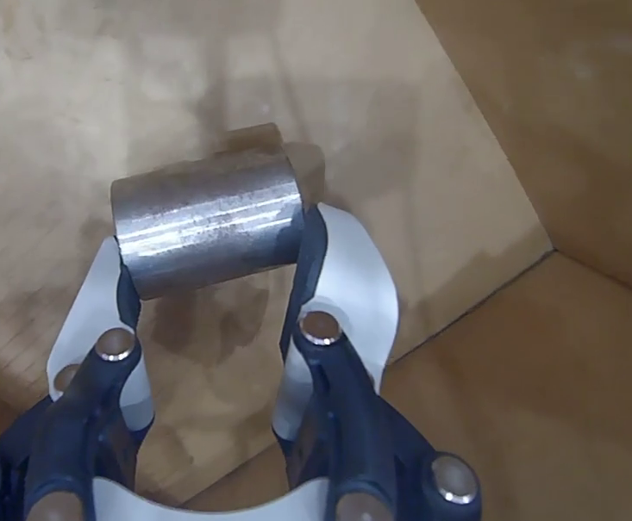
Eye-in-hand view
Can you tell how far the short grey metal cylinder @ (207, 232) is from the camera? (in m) About 0.107 meters.
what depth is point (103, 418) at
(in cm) Roughly 7.3 centimeters from the viewpoint.
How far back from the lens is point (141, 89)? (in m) Point (141, 89) sits about 0.122 meters away.
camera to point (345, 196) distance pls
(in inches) 6.2 inches.
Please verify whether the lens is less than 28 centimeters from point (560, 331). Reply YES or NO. YES
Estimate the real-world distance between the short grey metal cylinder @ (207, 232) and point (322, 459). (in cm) Just about 5.8 centimeters.
